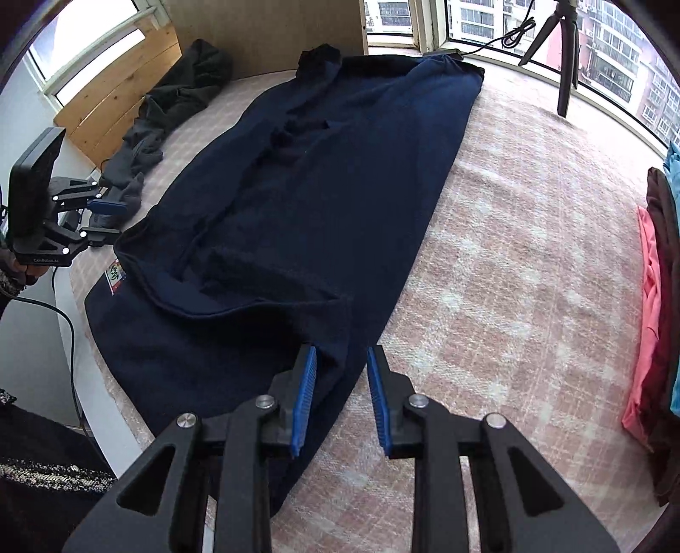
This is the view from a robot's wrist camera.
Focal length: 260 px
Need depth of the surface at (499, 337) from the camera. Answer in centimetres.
It's 12.9 centimetres away.

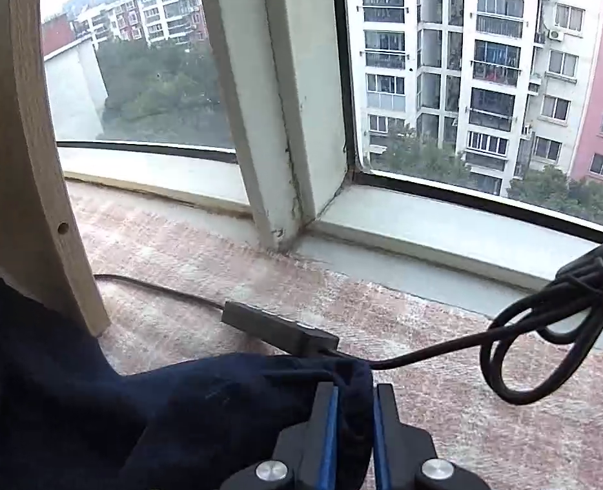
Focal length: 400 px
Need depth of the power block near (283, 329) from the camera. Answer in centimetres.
It's 16.1 centimetres away.

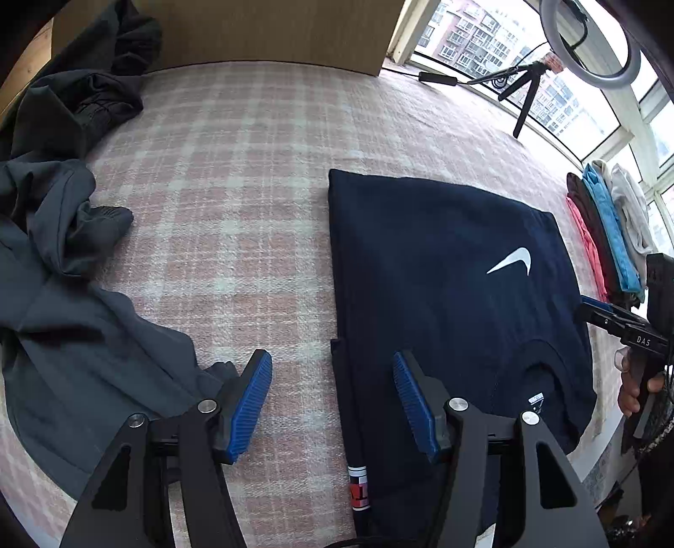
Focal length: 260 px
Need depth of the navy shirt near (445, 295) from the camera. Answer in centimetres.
It's 15.5 centimetres away.

